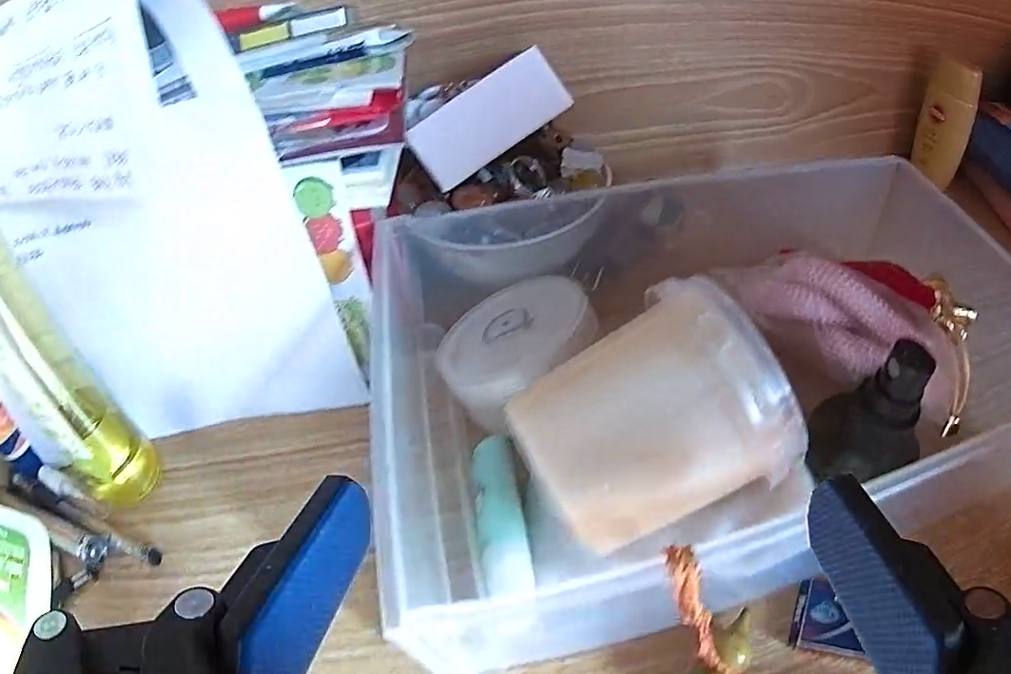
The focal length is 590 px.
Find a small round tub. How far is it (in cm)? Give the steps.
Pixel: (519, 331)
Edges: (457, 404), (571, 279)
Span in the image = sqrt((571 - 457)^2 + (404 - 279)^2) = 169 px
Actual span ≈ 6.6 cm
Distance = focal length * actual span / span in the image = 590 * 6.6 / 169 = 23.0 cm
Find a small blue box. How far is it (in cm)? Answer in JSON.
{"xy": [824, 621], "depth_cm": 17.2}
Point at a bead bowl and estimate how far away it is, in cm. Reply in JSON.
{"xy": [534, 174], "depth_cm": 27.2}
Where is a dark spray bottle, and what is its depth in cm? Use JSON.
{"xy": [871, 416], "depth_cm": 15.1}
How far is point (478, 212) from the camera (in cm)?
23.1
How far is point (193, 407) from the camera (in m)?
0.23
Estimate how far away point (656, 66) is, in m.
0.32
